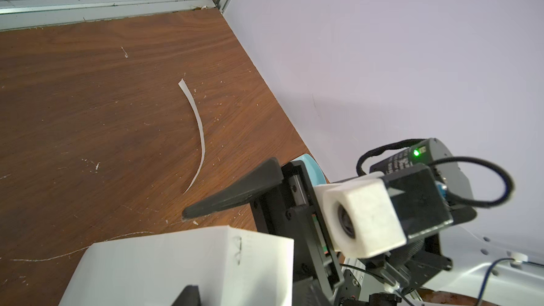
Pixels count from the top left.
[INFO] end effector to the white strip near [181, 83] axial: 38 cm
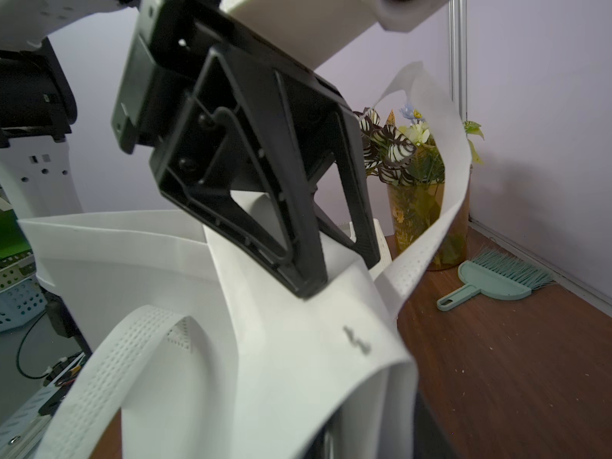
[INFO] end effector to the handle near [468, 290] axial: 29 cm
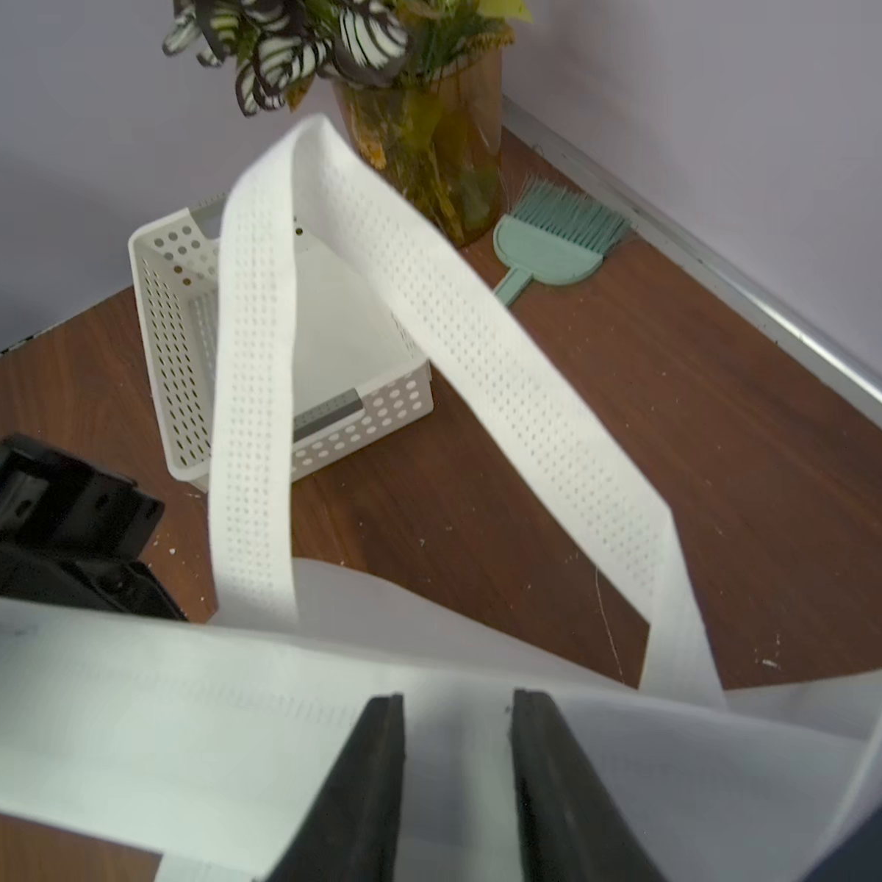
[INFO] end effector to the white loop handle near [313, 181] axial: 8 cm
